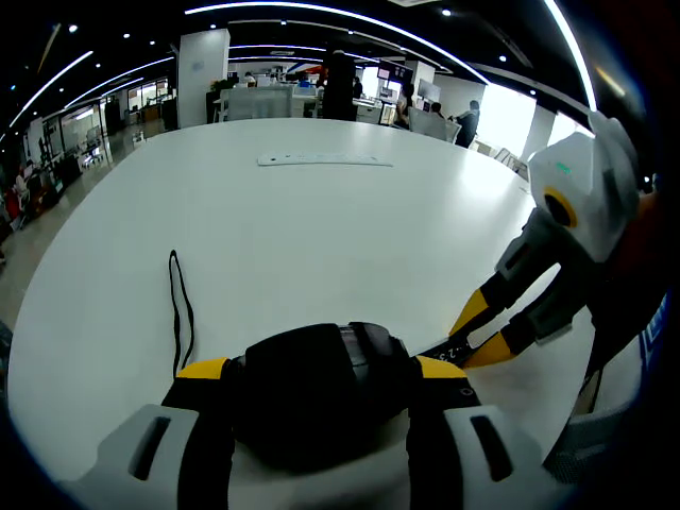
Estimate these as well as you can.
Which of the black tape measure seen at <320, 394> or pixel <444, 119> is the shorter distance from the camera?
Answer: black tape measure seen at <320, 394>
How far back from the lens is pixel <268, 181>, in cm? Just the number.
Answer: 33.4
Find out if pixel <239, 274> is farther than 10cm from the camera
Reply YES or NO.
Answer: YES.
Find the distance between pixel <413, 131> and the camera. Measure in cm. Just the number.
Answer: 122.9
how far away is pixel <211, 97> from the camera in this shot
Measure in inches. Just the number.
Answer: 125.1
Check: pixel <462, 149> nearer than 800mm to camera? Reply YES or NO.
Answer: NO.
